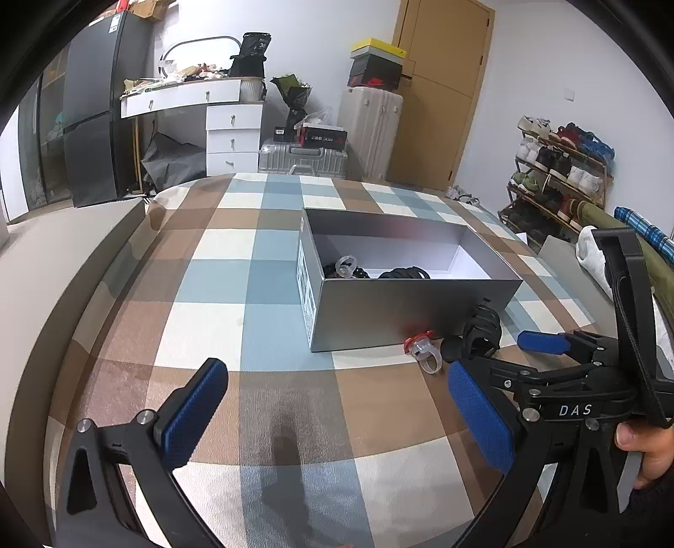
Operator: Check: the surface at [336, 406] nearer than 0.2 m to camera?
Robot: Yes
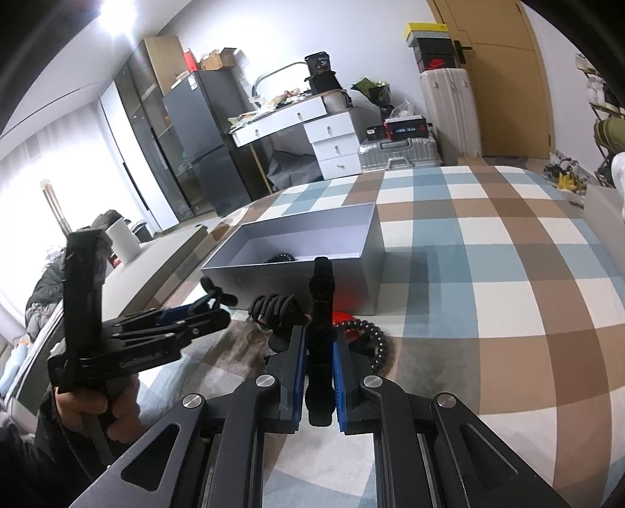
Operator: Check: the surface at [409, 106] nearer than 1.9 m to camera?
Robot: Yes
